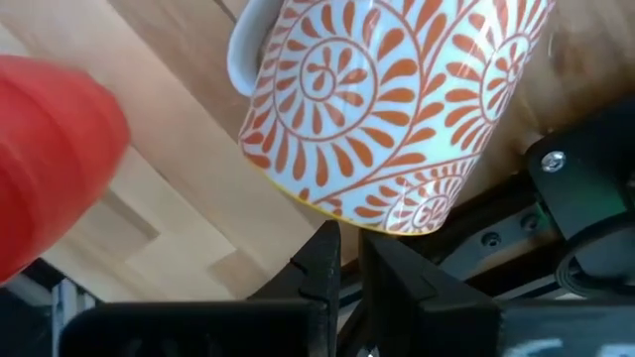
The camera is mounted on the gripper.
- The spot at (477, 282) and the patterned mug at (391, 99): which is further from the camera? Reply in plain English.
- In terms of distance to the camera, between the spot at (477, 282) and the patterned mug at (391, 99) the larger belongs to the spot at (477, 282).
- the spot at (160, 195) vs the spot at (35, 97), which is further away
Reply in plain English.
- Between the spot at (160, 195) and the spot at (35, 97), the one lying at greater depth is the spot at (160, 195).
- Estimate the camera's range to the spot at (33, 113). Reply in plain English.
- Measured from the camera, the spot at (33, 113) is 11.7 cm away.
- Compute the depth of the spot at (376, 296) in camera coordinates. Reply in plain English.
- The spot at (376, 296) has a depth from the camera of 9.0 cm.
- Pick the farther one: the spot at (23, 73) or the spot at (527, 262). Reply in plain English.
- Looking at the spot at (23, 73) and the spot at (527, 262), the one further back is the spot at (527, 262).
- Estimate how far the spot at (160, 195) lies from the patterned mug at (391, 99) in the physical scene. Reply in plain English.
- Going straight from the patterned mug at (391, 99) to the spot at (160, 195) covers 16.9 cm.
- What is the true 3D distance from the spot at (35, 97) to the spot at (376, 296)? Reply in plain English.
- The estimated distance from the spot at (376, 296) to the spot at (35, 97) is 14.4 cm.
